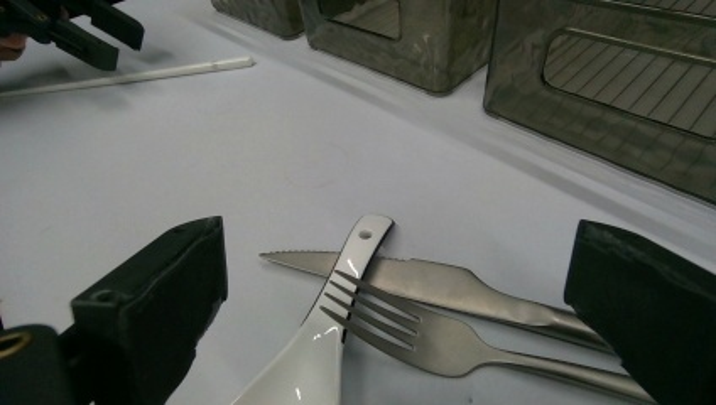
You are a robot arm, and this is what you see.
The white ceramic soup spoon at (316, 358) sits 135 millimeters from the camera.
The camera is separated from the steel knife at (439, 286) by 156 millimeters.
The steel fork at (414, 333) appears at a camera distance of 145 millimeters.
Along the camera's viewing axis, pixel (710, 198) is 164 millimeters out.
In the comparison between pixel (426, 172) and pixel (216, 387), the closer to the camera is pixel (216, 387).
distance from pixel (232, 264) to the steel knife at (439, 286) is roughly 101 millimeters
The nearer to the camera, of pixel (331, 363) and pixel (659, 319), is pixel (659, 319).
